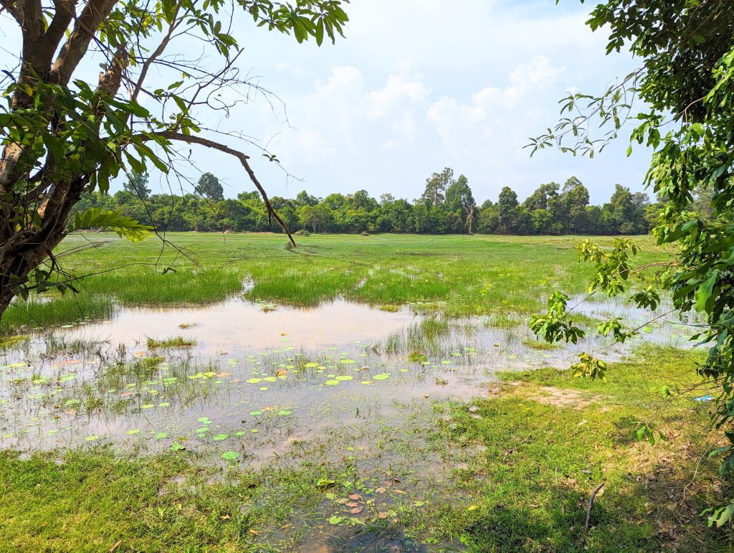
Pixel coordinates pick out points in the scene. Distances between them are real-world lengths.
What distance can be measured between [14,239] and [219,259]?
24.1 meters

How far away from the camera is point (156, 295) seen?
42.3 feet

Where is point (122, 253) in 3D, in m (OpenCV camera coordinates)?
(-15.15, -1.42, 26.41)

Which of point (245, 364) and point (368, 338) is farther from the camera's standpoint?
point (368, 338)

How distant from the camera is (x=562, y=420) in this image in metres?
4.91

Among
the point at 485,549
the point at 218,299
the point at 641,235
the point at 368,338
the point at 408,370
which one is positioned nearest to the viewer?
the point at 485,549

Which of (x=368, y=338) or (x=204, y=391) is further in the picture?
(x=368, y=338)

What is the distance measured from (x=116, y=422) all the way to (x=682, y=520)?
5.44 metres

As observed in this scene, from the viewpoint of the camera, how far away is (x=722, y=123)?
253 cm

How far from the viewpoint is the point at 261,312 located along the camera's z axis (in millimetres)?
11594

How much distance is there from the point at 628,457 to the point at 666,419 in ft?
3.45

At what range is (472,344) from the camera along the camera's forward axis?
27.9 feet

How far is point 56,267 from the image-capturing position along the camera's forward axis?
1.65m

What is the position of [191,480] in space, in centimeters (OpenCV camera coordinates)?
(-155, 179, 375)

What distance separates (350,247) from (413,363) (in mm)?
31234

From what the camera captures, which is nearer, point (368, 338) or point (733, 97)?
point (733, 97)

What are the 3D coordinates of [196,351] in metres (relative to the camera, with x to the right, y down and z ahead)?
(-3.15, 1.38, 7.87)

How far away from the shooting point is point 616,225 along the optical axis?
3091 inches

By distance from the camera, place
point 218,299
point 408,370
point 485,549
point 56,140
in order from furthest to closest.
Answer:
point 218,299 → point 408,370 → point 485,549 → point 56,140

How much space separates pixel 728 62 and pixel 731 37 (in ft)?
4.16

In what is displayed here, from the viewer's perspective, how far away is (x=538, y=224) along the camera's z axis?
79.4m

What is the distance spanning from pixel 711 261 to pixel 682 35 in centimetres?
184

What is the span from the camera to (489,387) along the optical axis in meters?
6.16
